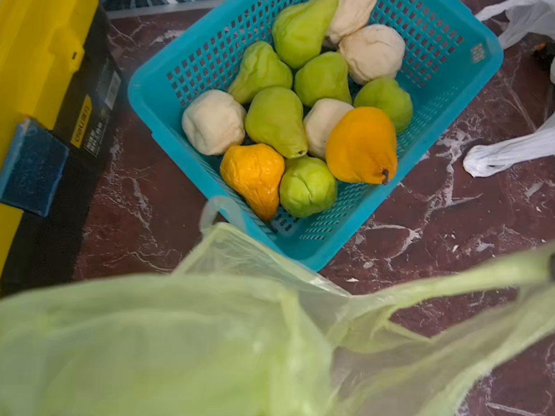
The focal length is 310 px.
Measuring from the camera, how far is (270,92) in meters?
0.357

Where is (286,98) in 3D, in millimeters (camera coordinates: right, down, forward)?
(10, -119, 355)

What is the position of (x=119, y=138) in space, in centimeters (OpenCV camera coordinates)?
(-21.3, -8.7, 40.0)

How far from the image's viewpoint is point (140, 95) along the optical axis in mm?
305

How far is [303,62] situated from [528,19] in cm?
36.3

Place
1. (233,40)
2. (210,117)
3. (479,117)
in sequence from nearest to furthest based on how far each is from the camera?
(210,117) → (233,40) → (479,117)

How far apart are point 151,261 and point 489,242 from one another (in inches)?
17.16

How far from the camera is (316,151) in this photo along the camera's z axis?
36.5 centimetres

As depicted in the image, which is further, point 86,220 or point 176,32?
point 176,32

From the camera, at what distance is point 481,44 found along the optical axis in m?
0.362

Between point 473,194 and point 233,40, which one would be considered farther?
point 473,194

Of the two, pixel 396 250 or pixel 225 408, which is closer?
pixel 225 408

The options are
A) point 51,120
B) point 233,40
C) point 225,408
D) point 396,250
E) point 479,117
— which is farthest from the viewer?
point 479,117

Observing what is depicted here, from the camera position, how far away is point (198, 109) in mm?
344

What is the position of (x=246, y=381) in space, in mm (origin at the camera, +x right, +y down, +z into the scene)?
(-10, 52, 98)

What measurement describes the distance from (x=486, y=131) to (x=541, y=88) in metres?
0.122

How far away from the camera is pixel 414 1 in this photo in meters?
0.382

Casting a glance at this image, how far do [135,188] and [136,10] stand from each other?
266mm

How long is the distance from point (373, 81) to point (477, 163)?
0.183 meters

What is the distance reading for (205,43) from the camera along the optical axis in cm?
34.0

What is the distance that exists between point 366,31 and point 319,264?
291 millimetres

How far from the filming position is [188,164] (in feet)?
0.963

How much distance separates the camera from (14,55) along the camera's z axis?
0.226 metres
